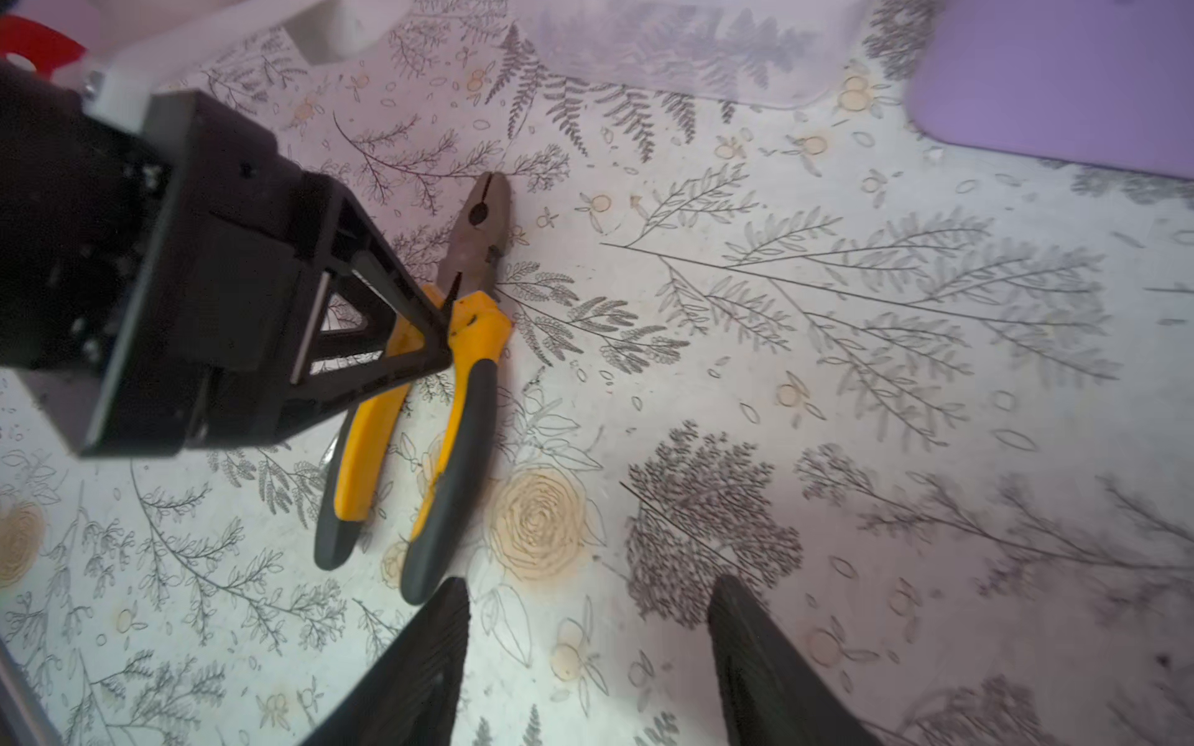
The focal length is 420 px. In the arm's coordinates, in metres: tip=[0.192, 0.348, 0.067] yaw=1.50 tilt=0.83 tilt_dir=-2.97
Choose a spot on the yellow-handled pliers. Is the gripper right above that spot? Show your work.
Yellow-handled pliers: pixel (482, 329)
Going straight down, the gripper lands at: (626, 573)
Error right in the image ≈ -0.052 m
Error up in the image ≈ 0.084 m
Image right, in the arm's axes = (cos(yaw), sin(yaw)) = (cos(1.50), sin(1.50)) = (0.071, 0.997)
Image up, in the arm's axes = (-sin(yaw), cos(yaw)) = (-0.997, 0.071)
Move = error right × image right + error up × image up = -0.052 × (0.071, 0.997) + 0.084 × (-0.997, 0.071) = (-0.087, -0.046) m
Goal = tip + move = (0.192, 0.348) + (-0.087, -0.046) = (0.105, 0.302) m
Distance to move = √((-0.087)² + (-0.046)²) = 0.098 m
Lined up (within 0.02 m)? 0.098 ≥ 0.02, so no
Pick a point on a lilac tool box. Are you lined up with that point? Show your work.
Lilac tool box: pixel (1064, 83)
Going straight down, the gripper lands at: (626, 573)
Error right in the image ≈ 0.148 m
Error up in the image ≈ 0.137 m
Image right, in the arm's axes = (cos(yaw), sin(yaw)) = (cos(1.50), sin(1.50)) = (0.071, 0.997)
Image up, in the arm's axes = (-sin(yaw), cos(yaw)) = (-0.997, 0.071)
Move = error right × image right + error up × image up = 0.148 × (0.071, 0.997) + 0.137 × (-0.997, 0.071) = (-0.126, 0.157) m
Goal = tip + move = (0.192, 0.348) + (-0.126, 0.157) = (0.066, 0.505) m
Distance to move = √((-0.126)² + 0.157²) = 0.201 m
Lined up (within 0.02 m)? 0.201 ≥ 0.02, so no
